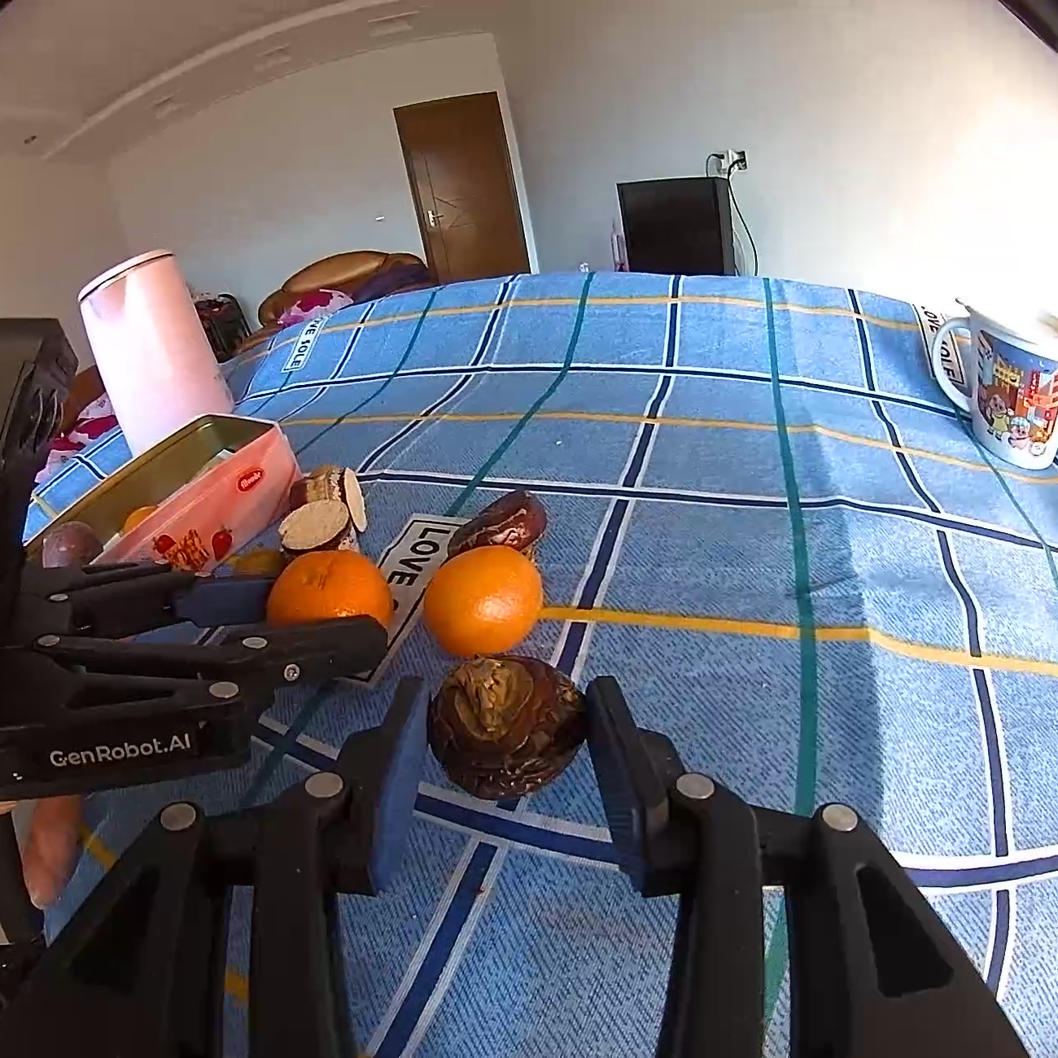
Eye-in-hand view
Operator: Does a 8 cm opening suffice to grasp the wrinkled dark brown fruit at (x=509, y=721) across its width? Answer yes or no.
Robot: Yes
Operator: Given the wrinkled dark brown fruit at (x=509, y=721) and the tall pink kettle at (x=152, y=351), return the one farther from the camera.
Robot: The tall pink kettle
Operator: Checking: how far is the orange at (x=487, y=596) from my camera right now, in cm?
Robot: 15.2 cm
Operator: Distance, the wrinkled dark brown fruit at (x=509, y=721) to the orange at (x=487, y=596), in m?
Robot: 0.053 m
